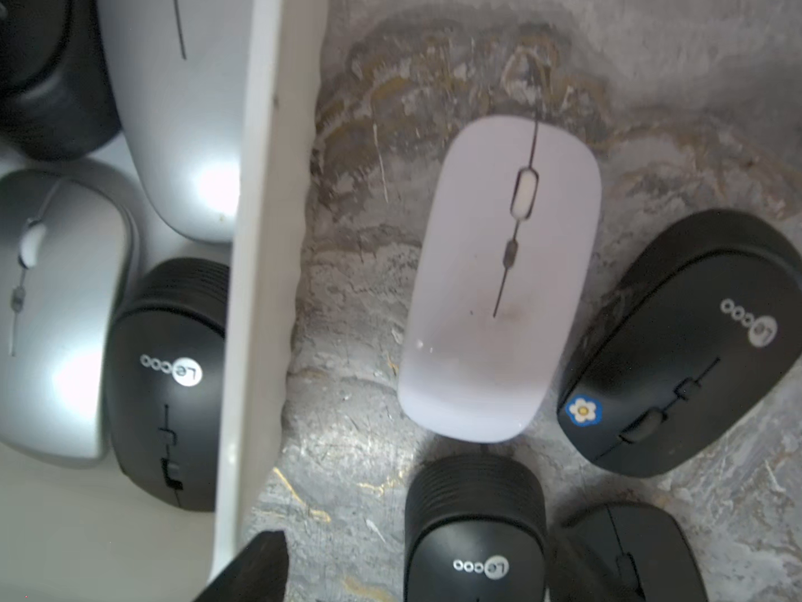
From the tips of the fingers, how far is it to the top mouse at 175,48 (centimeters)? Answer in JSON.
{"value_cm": 15}
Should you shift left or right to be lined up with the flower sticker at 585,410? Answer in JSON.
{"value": "right"}
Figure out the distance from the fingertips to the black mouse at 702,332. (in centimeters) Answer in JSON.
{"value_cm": 11}
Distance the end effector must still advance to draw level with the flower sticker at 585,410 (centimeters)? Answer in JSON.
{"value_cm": 5}
